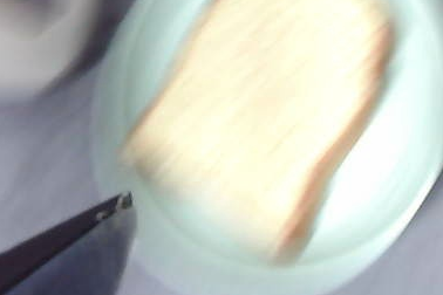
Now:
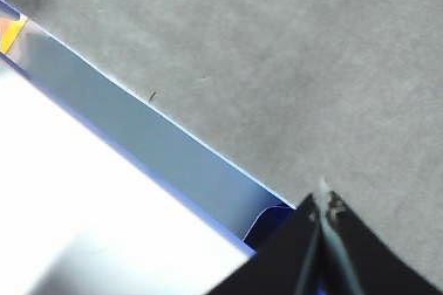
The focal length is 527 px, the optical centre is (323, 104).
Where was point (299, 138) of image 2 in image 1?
out of view
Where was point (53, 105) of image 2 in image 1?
out of view
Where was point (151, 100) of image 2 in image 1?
out of view
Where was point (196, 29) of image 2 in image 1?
out of view
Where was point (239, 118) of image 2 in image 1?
out of view
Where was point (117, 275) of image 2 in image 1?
out of view
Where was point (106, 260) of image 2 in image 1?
out of view
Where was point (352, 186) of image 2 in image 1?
out of view
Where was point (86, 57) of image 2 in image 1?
out of view
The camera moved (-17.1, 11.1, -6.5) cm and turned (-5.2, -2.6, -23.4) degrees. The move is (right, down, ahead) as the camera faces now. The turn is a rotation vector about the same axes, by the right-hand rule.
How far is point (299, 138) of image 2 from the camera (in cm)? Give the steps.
Match in image 1: out of view, so can't triangulate
Depth ≈ 37.1 cm
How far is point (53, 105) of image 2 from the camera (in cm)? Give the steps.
Match in image 1: out of view, so can't triangulate
Depth ≈ 46.8 cm
